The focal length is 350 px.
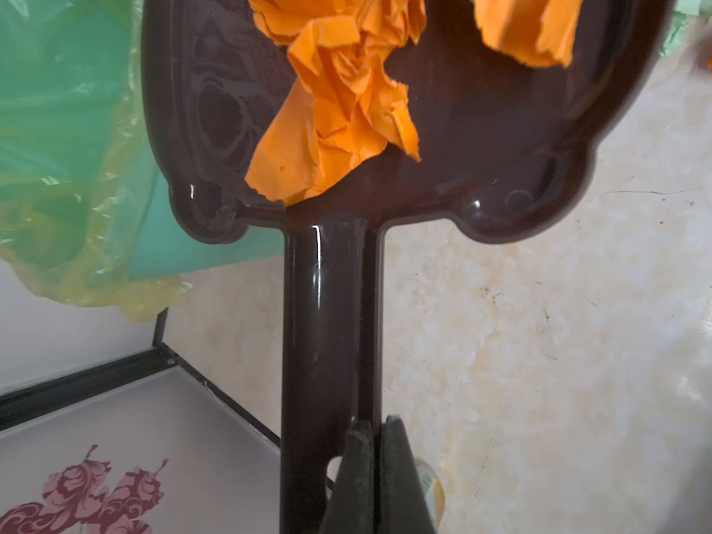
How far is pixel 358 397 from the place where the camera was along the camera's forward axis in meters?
0.098

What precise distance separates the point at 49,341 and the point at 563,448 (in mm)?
643

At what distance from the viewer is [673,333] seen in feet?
0.907

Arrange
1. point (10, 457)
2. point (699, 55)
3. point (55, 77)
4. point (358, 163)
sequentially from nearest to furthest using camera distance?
point (358, 163) → point (699, 55) → point (55, 77) → point (10, 457)

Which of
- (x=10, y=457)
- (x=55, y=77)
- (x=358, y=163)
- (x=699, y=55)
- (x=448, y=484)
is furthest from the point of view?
(x=10, y=457)

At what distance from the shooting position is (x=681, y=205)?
0.871ft

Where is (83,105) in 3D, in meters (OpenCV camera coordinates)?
(-0.245, -0.138, 0.315)

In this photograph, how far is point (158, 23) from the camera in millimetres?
111

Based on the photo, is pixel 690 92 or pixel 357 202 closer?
pixel 357 202

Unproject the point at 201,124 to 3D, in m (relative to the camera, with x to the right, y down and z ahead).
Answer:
(-0.051, -0.045, 0.115)

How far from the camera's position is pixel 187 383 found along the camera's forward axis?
2.052 ft

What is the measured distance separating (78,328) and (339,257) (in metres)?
0.589

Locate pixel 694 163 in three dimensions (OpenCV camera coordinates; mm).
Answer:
(271, -78, 259)

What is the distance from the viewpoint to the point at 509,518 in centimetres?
35.4

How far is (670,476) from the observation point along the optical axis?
0.287 meters

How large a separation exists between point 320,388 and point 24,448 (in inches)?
22.07

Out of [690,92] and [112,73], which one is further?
[112,73]

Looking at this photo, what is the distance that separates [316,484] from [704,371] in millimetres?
338

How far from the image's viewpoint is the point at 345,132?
88 millimetres

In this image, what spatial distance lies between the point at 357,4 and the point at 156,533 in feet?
1.746

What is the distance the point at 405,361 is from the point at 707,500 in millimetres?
269

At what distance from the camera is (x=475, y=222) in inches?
3.46

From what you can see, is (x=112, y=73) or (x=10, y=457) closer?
(x=112, y=73)
